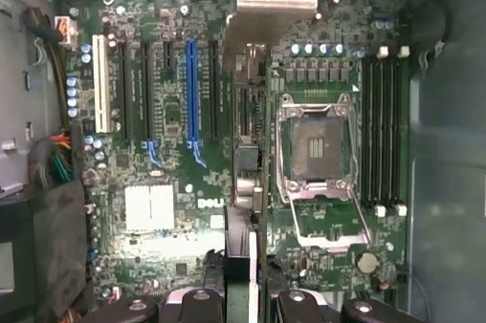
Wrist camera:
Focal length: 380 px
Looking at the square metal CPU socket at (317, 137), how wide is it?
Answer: 5.0 cm.
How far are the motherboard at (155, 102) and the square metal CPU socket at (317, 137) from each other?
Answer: 15.5 cm.
